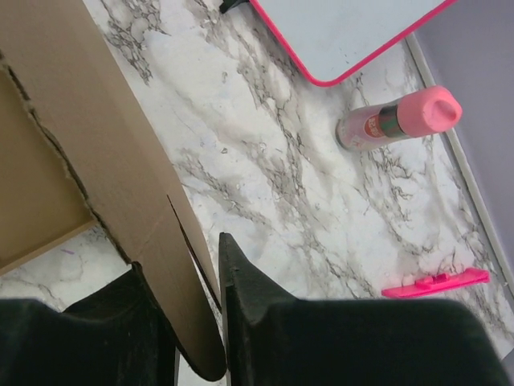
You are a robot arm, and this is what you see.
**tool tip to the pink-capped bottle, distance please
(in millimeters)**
~259 millimetres.

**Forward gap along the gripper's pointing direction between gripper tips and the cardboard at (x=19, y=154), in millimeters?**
~148 millimetres.

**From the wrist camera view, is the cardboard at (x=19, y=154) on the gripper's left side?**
Yes.

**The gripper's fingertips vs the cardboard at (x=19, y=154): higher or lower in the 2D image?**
Lower.

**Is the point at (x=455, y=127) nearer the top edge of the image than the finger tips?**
Yes.

